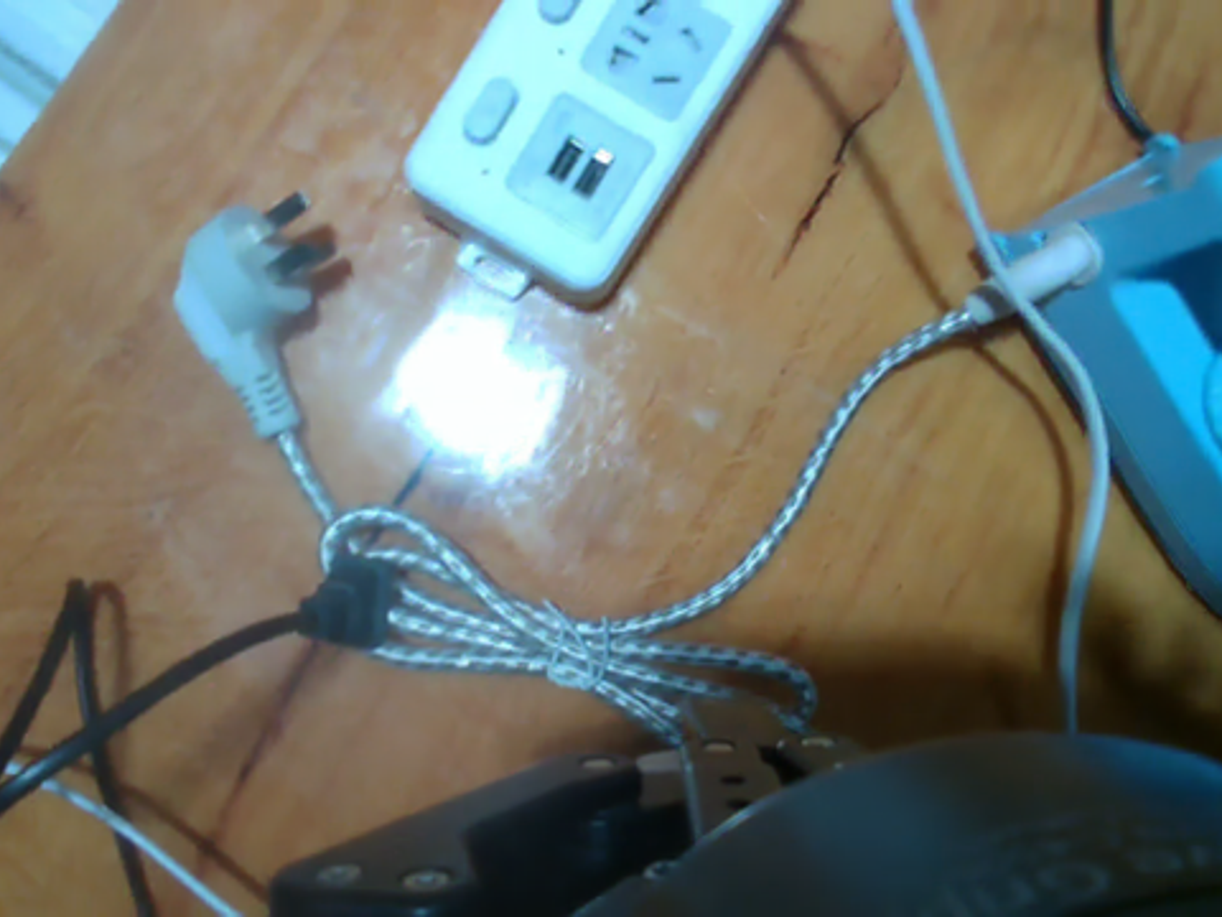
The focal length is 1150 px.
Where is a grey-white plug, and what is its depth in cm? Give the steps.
Pixel: (245, 268)
Edge pixels: (176, 293), (291, 317)
Size in the image = √((291 − 176)² + (317 − 293)²) = 117 px
Real size ≈ 3.5 cm
Depth = focal length × real size / size in the image = 1150 × 3.5 / 117 = 34.4 cm
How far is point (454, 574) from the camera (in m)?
0.34
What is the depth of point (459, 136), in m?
0.34
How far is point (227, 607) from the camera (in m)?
0.37
